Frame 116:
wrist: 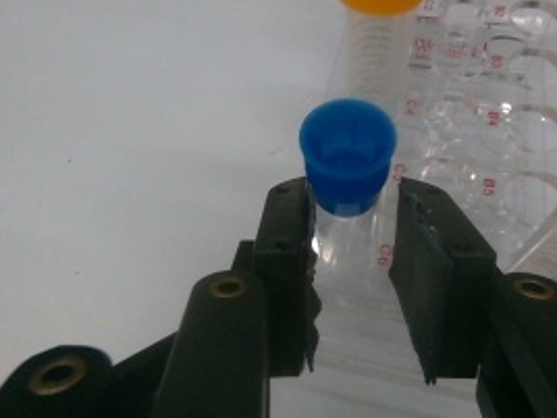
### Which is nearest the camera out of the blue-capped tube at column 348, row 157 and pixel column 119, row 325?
blue-capped tube at column 348, row 157

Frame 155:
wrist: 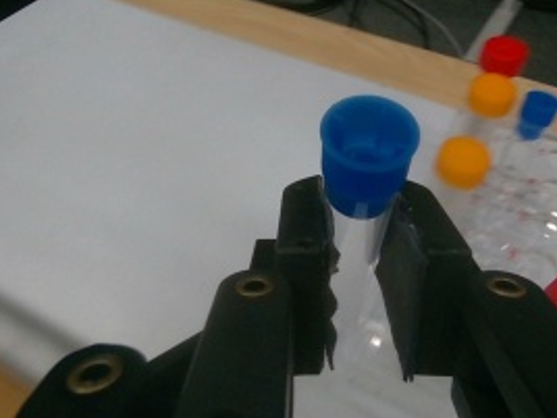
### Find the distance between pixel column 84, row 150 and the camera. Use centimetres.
36.3

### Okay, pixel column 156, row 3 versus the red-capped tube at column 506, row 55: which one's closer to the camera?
red-capped tube at column 506, row 55

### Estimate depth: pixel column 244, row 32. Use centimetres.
48.3

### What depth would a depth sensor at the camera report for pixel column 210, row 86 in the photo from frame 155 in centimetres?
40.2

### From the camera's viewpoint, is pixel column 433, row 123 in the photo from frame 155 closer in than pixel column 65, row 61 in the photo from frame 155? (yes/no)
yes

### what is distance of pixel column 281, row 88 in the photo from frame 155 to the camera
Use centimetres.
39.3

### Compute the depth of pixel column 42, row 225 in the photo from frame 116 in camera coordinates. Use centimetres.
21.8

